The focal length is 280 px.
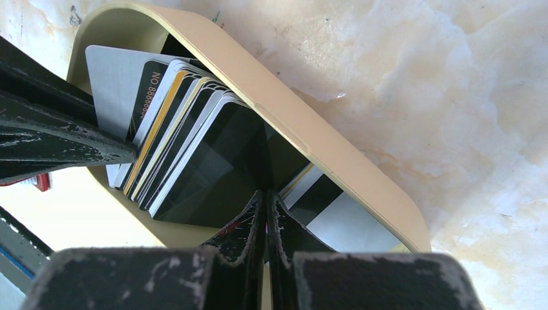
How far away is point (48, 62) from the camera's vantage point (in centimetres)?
19.8

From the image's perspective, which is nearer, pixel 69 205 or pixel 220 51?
pixel 220 51

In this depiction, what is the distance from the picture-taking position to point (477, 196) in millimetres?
121

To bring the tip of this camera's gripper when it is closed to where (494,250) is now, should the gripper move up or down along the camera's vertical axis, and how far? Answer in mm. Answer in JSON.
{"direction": "down", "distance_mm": 23}

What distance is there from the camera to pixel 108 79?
116 millimetres

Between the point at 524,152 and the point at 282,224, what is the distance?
0.100 m

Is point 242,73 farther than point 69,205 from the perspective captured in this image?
No

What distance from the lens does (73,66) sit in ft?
0.406

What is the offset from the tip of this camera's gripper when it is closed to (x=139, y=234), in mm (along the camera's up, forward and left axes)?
(-44, 83, 108)

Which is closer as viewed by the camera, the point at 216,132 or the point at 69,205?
the point at 216,132

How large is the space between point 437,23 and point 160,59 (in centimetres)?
10.6

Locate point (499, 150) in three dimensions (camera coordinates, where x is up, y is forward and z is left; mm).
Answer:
(3, 112, -91)

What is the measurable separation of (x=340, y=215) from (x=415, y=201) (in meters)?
0.036

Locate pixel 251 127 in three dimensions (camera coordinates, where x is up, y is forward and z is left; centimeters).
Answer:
(1.2, 11.9, 1.0)

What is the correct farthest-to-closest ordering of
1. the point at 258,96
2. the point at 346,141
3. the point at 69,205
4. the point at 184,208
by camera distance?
the point at 69,205 > the point at 184,208 > the point at 346,141 > the point at 258,96

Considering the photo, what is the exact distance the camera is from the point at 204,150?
123 millimetres

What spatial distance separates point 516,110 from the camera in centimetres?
10.5

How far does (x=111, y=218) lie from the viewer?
24.0cm

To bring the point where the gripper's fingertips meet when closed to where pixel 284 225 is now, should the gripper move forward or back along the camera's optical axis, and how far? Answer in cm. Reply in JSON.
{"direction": "back", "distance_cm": 5.3}

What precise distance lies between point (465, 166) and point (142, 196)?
15.1cm

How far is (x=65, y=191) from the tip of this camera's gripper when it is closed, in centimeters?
21.6

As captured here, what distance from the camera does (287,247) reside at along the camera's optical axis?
0.076 m

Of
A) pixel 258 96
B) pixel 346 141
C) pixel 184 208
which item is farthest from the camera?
pixel 184 208

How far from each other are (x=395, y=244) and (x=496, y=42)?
92 millimetres

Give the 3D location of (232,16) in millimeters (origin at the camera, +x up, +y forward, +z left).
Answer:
(68, 134, 20)

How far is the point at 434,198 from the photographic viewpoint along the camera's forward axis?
12.9cm

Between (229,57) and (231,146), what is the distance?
37mm
